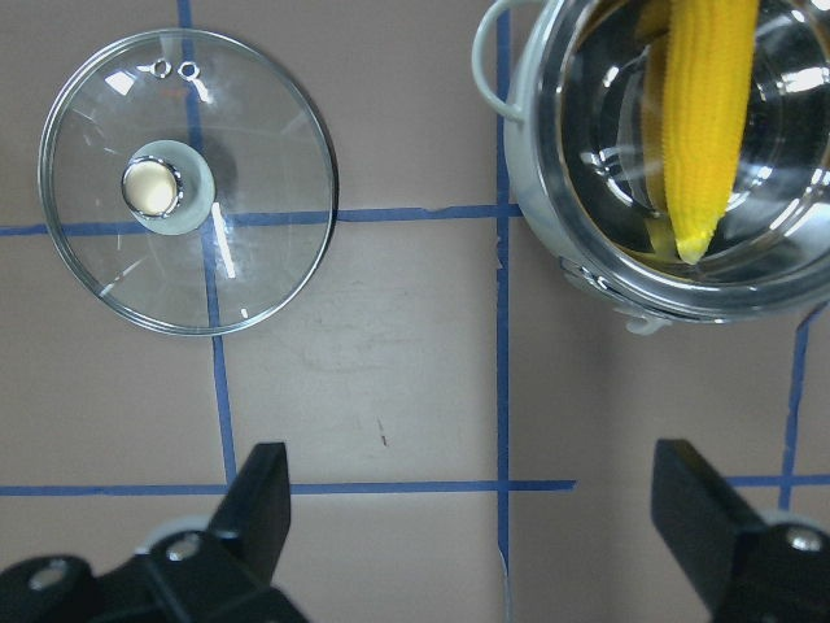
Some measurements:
how far to the corn at pixel (710, 31) from gripper tips in each direction
A) right by 6 in, up by 6 in, forward by 9 in
B) left by 6 in, down by 6 in, forward by 9 in
C) right by 6 in, down by 6 in, forward by 9 in
D) left by 6 in, up by 6 in, forward by 9 in
=> A)
How far must the jaws travel forward to reach the level of the pot at pixel (584, 168)?
A) 20 in
B) 11 in
C) 6 in
=> B)
To grab the pot at pixel (584, 168), do I steer left or right?
A) left
B) right
=> B)
